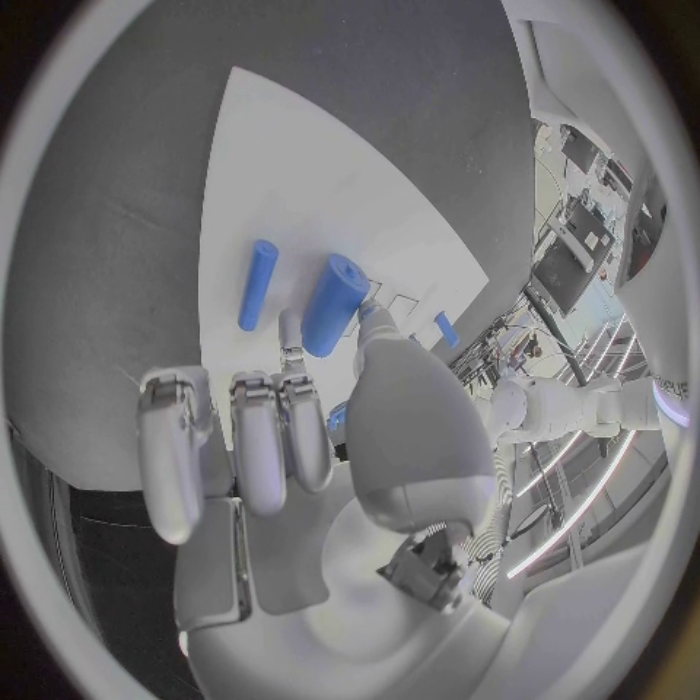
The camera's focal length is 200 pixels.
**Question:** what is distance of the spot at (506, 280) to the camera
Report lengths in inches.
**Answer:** About 13.4in

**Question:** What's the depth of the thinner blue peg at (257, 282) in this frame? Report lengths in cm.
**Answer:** About 10.5cm

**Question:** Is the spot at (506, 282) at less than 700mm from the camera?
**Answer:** Yes

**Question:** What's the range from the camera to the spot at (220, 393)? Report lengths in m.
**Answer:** About 0.178m

